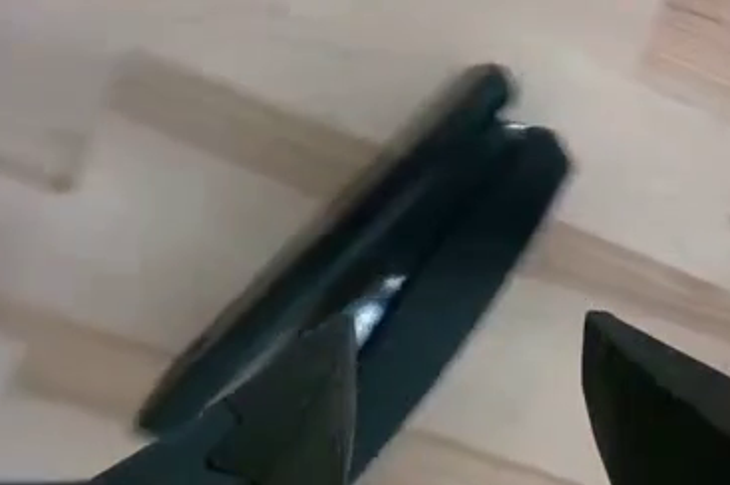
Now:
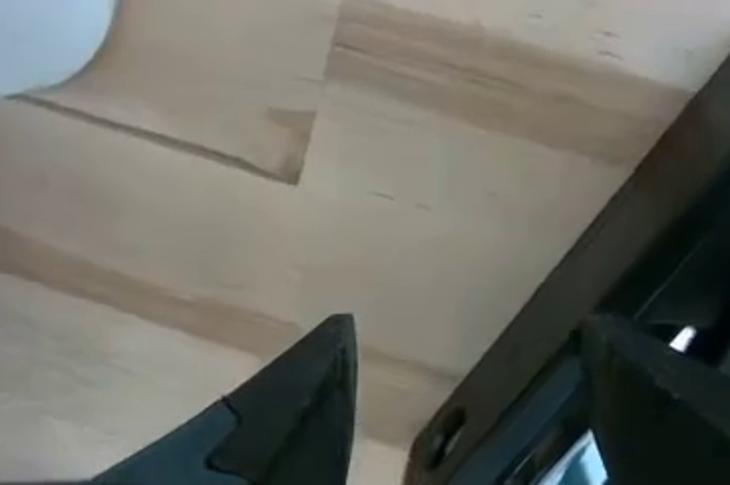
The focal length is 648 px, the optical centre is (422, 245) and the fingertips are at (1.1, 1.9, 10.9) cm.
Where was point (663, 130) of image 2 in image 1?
[355, 171]
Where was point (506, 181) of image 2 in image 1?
[233, 205]
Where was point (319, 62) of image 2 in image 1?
[98, 97]
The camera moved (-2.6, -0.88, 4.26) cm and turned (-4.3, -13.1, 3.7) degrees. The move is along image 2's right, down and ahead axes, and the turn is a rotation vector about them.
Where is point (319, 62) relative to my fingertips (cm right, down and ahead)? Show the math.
In image 1: (98, 97)
Lens distortion: small
With the camera's turn undone = (98, 97) rotated by (4.3, 13.1, -3.7) degrees = (253, 75)
Shift in x = 253 - 319 = -66 px
Pixels from centre = 253 - 422 = -169 px
Depth = (focal length * move right - pixels from centre * move ahead) / shift = (648 * (-2.6) - (-169) * 4.26) / (-66) = (-1684.8 - (-719.94)) / (-66) = -964.86 / (-66) = 14.6 cm
Right of the camera = (x - centre x) * depth / focal length = (319 - 422) * 14.6 / 648 = -2.3 cm
Down from the camera = (y - centre y) * depth / focal length = (62 - 245) * 14.6 / 648 = -4.1 cm
From the fingertips = (right, down, depth) - fingertips = (-2.3, -4.1, 14.6) - (1.1, 1.9, 10.9) = (-3.4, -6.0, 3.7) cm
Between the fingers? no
